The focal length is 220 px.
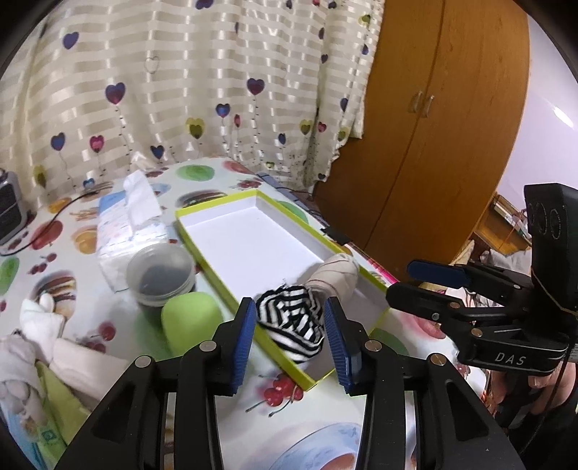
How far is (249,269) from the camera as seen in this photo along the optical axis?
0.917ft

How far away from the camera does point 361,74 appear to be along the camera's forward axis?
70.0 cm

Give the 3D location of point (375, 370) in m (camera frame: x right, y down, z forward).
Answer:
(0.031, 0.044, 0.065)

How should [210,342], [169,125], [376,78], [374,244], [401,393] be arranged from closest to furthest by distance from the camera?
1. [401,393]
2. [210,342]
3. [169,125]
4. [376,78]
5. [374,244]

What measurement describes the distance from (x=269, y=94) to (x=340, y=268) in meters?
0.709

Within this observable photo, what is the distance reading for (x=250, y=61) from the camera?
21.06 inches

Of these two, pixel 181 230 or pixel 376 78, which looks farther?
pixel 376 78

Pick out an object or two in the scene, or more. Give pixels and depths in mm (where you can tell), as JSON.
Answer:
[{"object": "wooden wardrobe", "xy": [433, 126], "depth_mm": 636}, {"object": "green lid", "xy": [191, 322], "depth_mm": 146}, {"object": "clear plastic jar", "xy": [160, 270]}, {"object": "tissue pack", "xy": [130, 224], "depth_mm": 191}, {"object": "cream sock roll", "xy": [336, 274], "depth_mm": 231}]

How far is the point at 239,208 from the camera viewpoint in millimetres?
368

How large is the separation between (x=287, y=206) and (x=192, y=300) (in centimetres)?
29.2

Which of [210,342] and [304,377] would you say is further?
[304,377]

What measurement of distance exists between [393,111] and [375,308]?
2.814 ft

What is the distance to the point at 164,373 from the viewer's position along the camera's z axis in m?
0.064

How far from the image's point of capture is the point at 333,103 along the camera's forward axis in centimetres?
77.0

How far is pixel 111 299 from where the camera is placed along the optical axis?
19.3cm

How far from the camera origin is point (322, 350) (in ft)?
0.686

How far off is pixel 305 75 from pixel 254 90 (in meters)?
0.225

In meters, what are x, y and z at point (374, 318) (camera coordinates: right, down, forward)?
(0.105, 0.089, 0.249)
